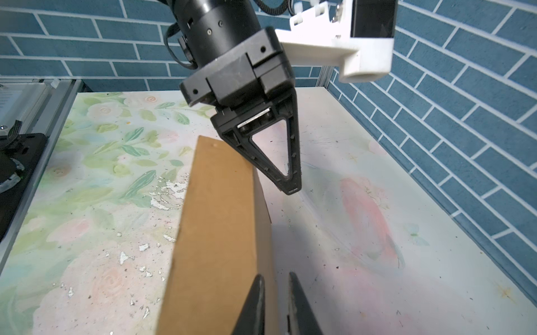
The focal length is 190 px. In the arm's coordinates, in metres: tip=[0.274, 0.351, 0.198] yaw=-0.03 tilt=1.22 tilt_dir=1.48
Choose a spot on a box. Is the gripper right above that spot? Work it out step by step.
Box: at (222, 251)
Going straight down, the gripper lands at: (243, 329)
Error right in the image ≈ -0.028 m
Error up in the image ≈ 0.021 m
Image right, in the arm's axes = (cos(yaw), sin(yaw)) = (cos(-0.03), sin(-0.03)) = (1.000, -0.030)
Image up, in the arm's axes = (-sin(yaw), cos(yaw)) = (0.030, 1.000)
Move = error right × image right + error up × image up = -0.028 × (1.000, -0.030) + 0.021 × (0.030, 1.000) = (-0.027, 0.022) m
Target = tip + move = (0.274, 0.351) + (-0.027, 0.022) = (0.247, 0.373) m
Length of the move = √((-0.027)² + 0.022²) = 0.035 m
Lined up (within 0.02 m)? 0.035 ≥ 0.02, so no
